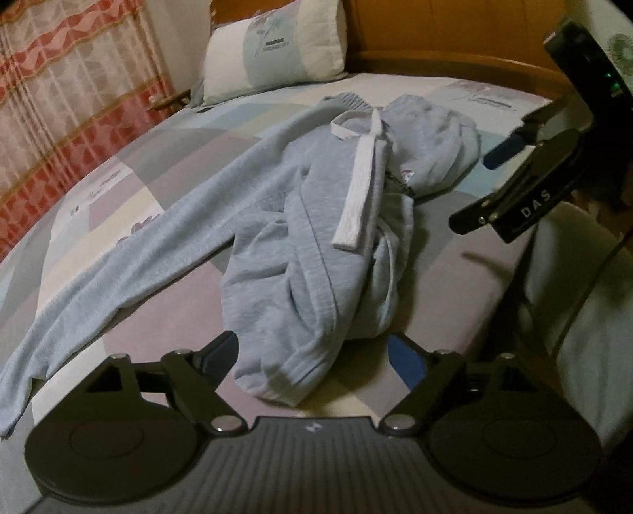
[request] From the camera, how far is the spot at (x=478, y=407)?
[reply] about 59 millimetres
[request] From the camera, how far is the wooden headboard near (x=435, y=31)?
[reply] about 546 millimetres
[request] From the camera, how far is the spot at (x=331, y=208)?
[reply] about 197 millimetres
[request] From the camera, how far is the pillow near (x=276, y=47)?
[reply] about 736 millimetres
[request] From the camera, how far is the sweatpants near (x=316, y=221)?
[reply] about 196 millimetres
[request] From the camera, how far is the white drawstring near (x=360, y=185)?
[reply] about 193 millimetres
